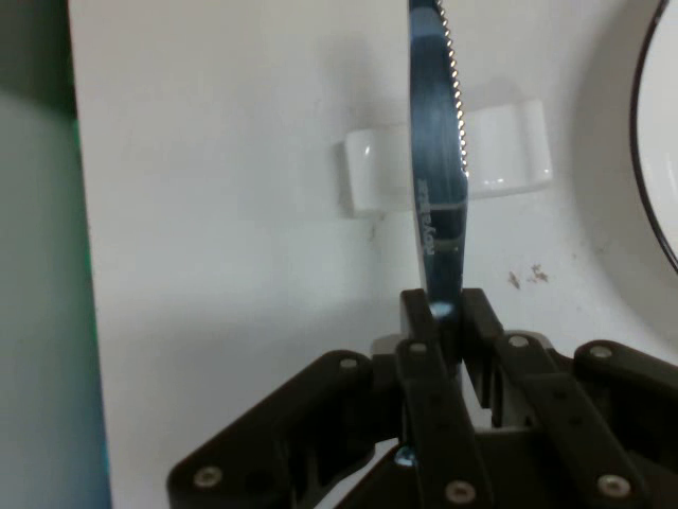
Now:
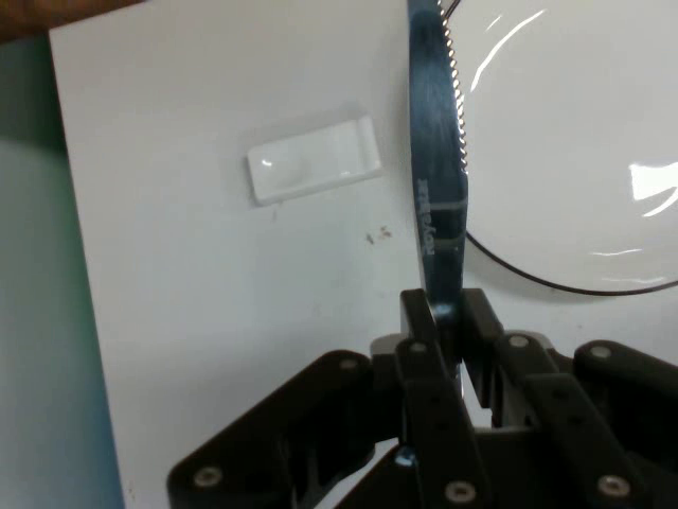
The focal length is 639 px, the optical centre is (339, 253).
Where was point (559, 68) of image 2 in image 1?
out of view
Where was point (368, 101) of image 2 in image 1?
[530, 79]
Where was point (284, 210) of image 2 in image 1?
[389, 225]
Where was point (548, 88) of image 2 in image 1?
out of view
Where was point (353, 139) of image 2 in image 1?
[513, 133]
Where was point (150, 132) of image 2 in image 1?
[205, 93]
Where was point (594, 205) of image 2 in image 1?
out of view
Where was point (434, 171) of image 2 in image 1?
moved
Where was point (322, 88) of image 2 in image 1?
[463, 54]
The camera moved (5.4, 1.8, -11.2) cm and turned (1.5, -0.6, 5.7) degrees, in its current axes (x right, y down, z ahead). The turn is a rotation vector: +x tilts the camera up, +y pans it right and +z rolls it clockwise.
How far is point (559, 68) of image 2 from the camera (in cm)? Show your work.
In image 1: out of view, so can't triangulate
Depth by eye ≈ 33.7 cm
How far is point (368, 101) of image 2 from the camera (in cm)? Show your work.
In image 1: (530, 79)
Lens distortion: small
With the camera's turn undone = (530, 79) rotated by (-1.5, 0.6, -5.7) degrees = (519, 78)
Shift in x = 519 - 368 = 151 px
Pixels from centre = 519 - 339 = 180 px
Depth = (focal length × move right - pixels from centre × move ahead) / shift = (639 × 5.4 - 180 × (-11.2)) / 151 = (3450.6 - (-2016)) / 151 = 5466.6 / 151 = 36.2 cm
